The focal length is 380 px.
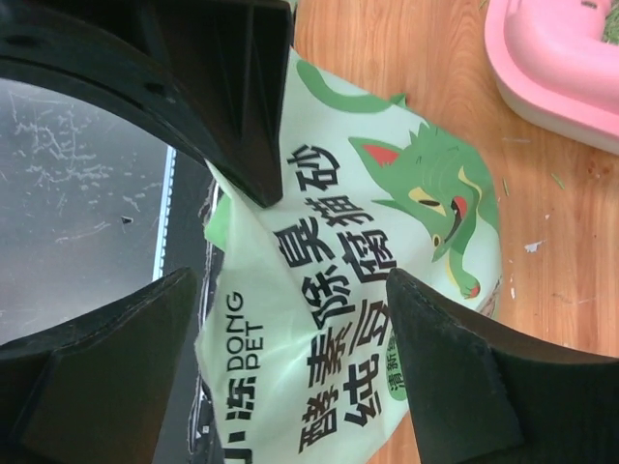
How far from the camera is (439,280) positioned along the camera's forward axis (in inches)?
8.29

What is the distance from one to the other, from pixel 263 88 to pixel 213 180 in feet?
0.824

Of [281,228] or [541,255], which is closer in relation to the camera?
[281,228]

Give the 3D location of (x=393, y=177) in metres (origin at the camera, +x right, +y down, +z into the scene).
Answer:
(0.046, -0.028, 0.200)

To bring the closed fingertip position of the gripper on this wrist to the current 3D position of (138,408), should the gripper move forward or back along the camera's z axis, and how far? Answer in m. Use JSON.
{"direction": "back", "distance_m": 0.071}

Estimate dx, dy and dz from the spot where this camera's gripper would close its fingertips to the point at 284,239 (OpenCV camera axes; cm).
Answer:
(-0.3, -1.6, 0.7)

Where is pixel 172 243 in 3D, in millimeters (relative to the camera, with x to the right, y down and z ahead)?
(-140, 14, 394)

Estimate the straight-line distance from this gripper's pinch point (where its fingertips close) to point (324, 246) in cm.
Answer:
2.1

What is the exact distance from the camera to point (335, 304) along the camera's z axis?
0.146m

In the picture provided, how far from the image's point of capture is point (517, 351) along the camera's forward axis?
0.068 m

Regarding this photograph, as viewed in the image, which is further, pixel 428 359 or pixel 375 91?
pixel 375 91

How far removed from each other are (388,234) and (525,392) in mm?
129

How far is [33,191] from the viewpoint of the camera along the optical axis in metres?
0.451

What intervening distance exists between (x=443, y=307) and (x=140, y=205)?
1.264 feet

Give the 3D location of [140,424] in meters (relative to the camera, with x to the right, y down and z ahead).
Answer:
(-0.035, 0.042, 0.079)

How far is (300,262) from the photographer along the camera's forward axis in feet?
0.498

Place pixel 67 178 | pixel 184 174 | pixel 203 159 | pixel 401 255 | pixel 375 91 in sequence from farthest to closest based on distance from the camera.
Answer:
pixel 67 178, pixel 184 174, pixel 375 91, pixel 401 255, pixel 203 159

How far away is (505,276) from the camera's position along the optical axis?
314 mm

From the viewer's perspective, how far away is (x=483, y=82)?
337mm

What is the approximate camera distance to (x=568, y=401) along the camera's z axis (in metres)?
0.044

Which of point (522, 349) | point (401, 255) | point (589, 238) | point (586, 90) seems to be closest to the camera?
point (522, 349)

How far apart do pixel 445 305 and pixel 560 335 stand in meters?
0.273

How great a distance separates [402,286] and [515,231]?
0.808ft

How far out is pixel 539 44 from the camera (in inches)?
9.44

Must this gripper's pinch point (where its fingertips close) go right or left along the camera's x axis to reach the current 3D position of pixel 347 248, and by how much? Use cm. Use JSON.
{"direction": "right", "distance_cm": 2.4}

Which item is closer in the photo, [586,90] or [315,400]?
[315,400]

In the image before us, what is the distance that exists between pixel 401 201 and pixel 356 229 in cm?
4.1
